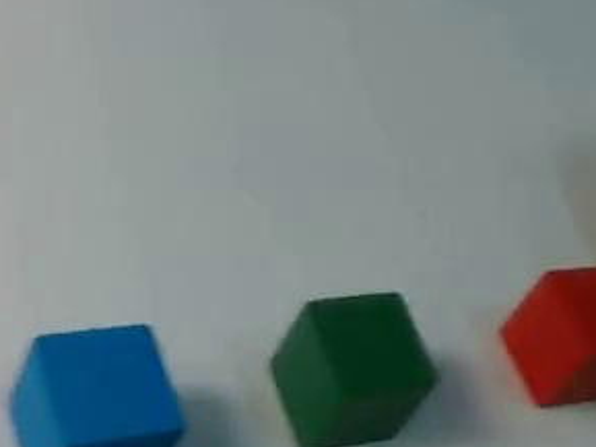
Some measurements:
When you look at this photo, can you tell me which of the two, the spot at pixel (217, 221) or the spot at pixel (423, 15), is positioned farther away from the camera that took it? The spot at pixel (423, 15).
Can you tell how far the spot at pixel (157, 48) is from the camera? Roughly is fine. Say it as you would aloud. Six hundred eighty-four millimetres.
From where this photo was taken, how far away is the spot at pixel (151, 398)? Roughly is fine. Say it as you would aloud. Four hundred seventy-one millimetres.
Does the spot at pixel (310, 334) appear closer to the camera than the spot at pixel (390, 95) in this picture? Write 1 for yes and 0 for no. 1
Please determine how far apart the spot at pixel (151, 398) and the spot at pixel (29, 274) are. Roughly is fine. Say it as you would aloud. One hundred fifteen millimetres.
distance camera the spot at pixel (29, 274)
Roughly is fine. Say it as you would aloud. Five hundred fifty-seven millimetres.
